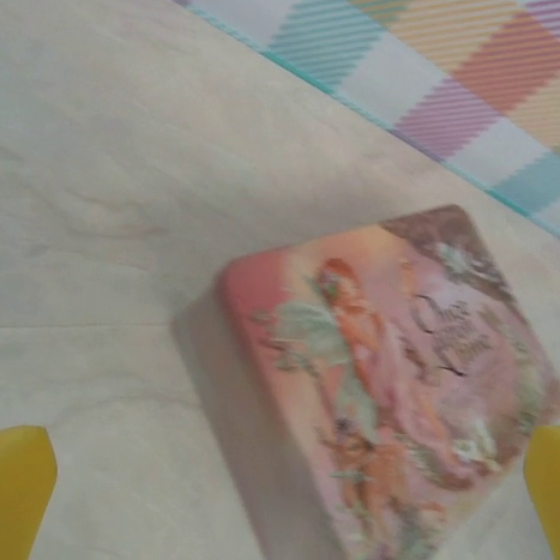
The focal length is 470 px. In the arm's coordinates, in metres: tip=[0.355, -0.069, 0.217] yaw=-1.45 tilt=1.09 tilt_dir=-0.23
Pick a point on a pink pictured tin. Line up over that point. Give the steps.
Pink pictured tin: at (389, 367)
Where the gripper would land: (75, 510)
Error right in the image ≈ 0.140 m
Error up in the image ≈ 0.073 m
Image right, in the arm's axes = (cos(yaw), sin(yaw)) = (cos(-1.45), sin(-1.45)) = (0.121, -0.993)
Image up, in the arm's axes = (-sin(yaw), cos(yaw)) = (0.993, 0.121)
Move = error right · image right + error up · image up = 0.140 · (0.121, -0.993) + 0.073 · (0.993, 0.121) = (0.089, -0.130) m
New position = tip + move = (0.355, -0.069) + (0.089, -0.130) = (0.444, -0.199) m
Length of the move = √(0.089² + (-0.130)²) = 0.158 m
Lined up already (within 0.02 m)? 0.158 ≥ 0.02, so no
